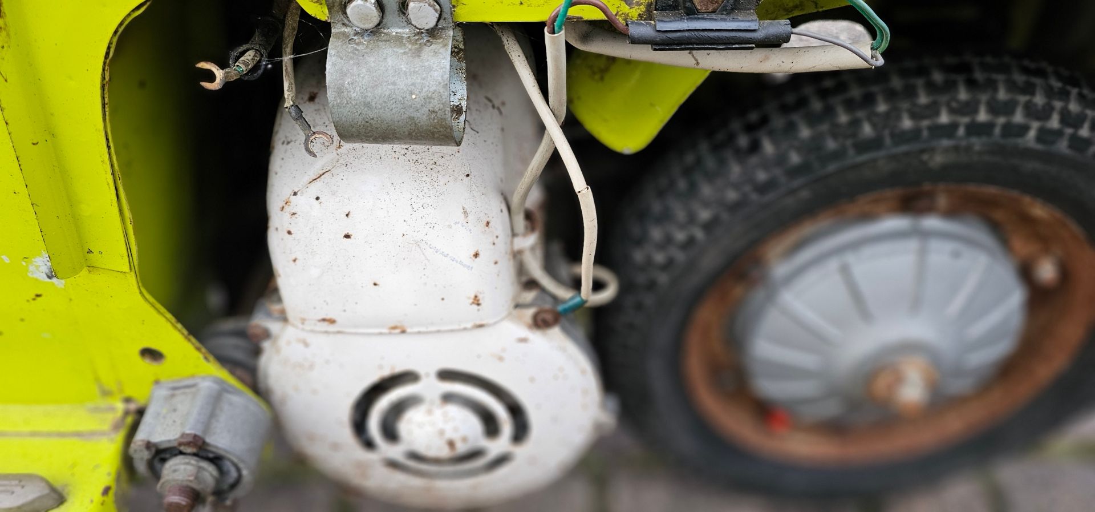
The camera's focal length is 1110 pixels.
(1) I'd like the distance from the camera to the white electrical wire at <562, 152>. (Unit: meters)
Solution: 0.470
(2) What's the depth of the wheel nut at <904, 386> in this frame? (Unit: meters)
Solution: 0.653
(3) For this image, is the camera closer to the white plastic cable sheath at <720, 58> or not, when compared with the ventilation slot at <449, 470>? Write 1 for yes and 0 for no.
Solution: 1
(4) Check which of the grey brake drum at <880, 316> and pixel <446, 121> is farther from the camera.
Solution: grey brake drum at <880, 316>
(5) I need the actual distance from the grey brake drum at <880, 316> to the white plastic cable sheath at <720, 58>, not the on-screen one. (Unit: meters)
Solution: 0.243
(6) camera to pixel <1085, 31> distance pls
(Unit: meters)
Solution: 0.669
(7) What's the distance between the wheel nut at <904, 386> and the white electrical wire at <562, 152>? (Unit: meters)
Solution: 0.300
(8) Tell me how far into the scene pixel <1038, 360> sits, measured from the camera. (Unit: meters)
Solution: 0.710
